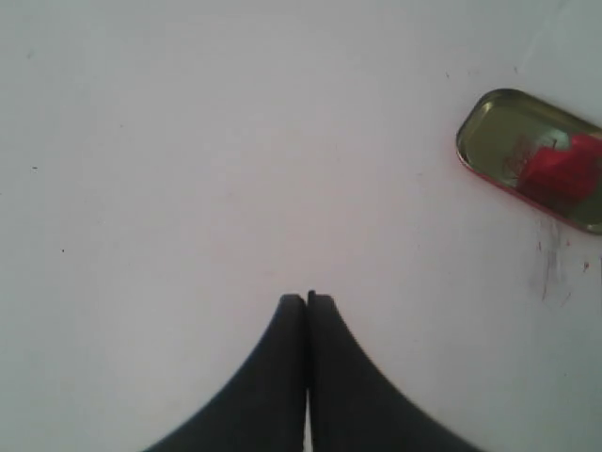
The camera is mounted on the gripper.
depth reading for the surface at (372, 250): 33.2 cm
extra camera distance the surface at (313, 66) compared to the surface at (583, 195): 6.6 cm
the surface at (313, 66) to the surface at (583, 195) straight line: 23.3 cm
